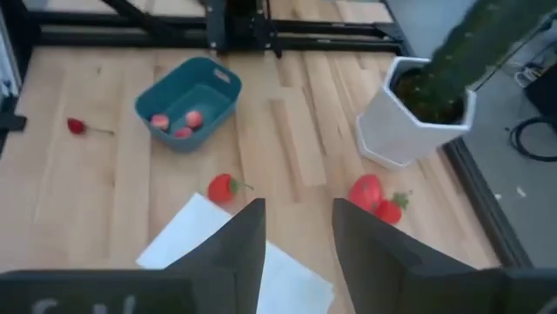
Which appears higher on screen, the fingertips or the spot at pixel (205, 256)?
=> In the camera image, the fingertips appear higher than the spot at pixel (205, 256).
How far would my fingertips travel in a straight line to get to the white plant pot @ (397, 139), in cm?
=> The distance from the fingertips to the white plant pot @ (397, 139) is 36 centimeters.
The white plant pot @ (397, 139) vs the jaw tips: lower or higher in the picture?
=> In the picture, the white plant pot @ (397, 139) appears higher than the jaw tips.
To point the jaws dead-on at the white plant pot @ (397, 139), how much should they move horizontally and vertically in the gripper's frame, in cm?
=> The alignment correction needed for the white plant pot @ (397, 139) in the gripper frame is 17 centimeters to the right and 7 centimeters down.
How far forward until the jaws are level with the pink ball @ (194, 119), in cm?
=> Projected onto the approach axis, the distance from the fingertips to the pink ball @ (194, 119) comes to 35 centimeters.
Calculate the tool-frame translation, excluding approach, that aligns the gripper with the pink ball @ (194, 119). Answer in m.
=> To center the pink ball @ (194, 119) on the tool axis, the gripper moves 0.14 meters to the left and 0.04 meters down.
